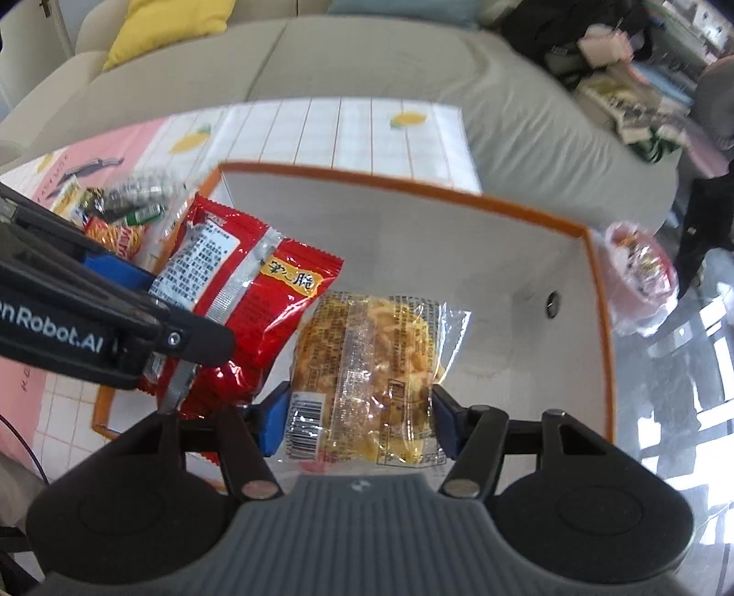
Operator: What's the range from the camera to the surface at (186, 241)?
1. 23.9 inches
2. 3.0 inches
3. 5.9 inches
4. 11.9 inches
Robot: 3
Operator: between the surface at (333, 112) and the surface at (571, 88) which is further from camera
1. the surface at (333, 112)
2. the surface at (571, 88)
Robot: 2
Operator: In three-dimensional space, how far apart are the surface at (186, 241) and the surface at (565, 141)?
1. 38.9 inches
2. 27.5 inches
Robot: 2
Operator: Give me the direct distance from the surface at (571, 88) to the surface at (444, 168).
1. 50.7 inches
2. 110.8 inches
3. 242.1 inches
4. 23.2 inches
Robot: 4
